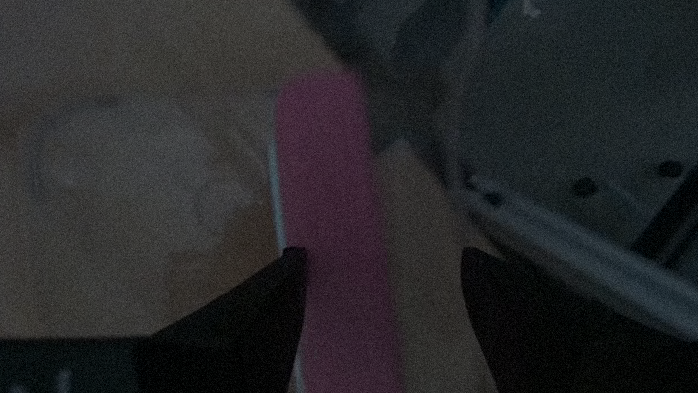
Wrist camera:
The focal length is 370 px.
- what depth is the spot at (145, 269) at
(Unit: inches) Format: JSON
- {"estimate_in": 6.7}
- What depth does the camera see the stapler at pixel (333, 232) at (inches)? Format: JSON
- {"estimate_in": 4.6}
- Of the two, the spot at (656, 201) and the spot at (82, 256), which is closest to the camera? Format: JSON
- {"estimate": "spot at (82, 256)"}
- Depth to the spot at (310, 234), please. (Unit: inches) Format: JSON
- {"estimate_in": 4.5}
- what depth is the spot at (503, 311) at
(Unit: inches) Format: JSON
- {"estimate_in": 3.2}
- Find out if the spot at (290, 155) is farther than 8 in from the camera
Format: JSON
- {"estimate": false}
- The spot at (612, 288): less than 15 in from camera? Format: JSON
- {"estimate": true}
